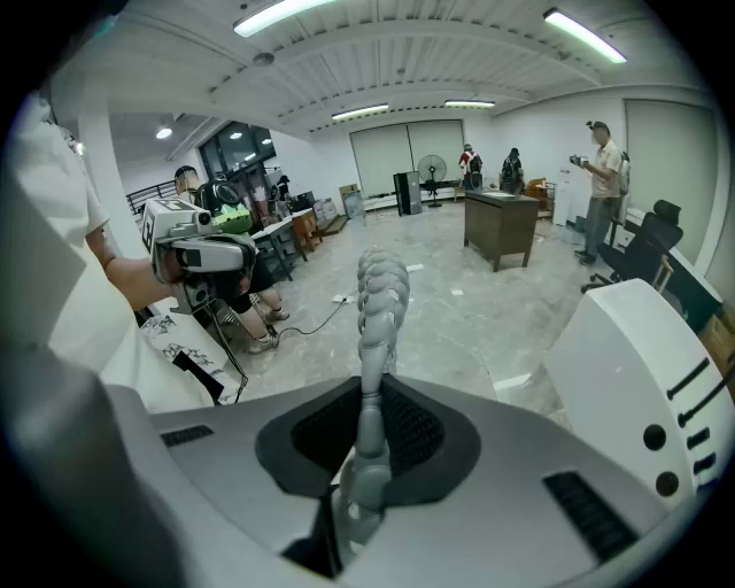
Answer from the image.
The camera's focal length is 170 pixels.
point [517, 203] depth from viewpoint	1.20 meters
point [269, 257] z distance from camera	2.37 meters
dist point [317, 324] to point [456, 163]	6.21 meters
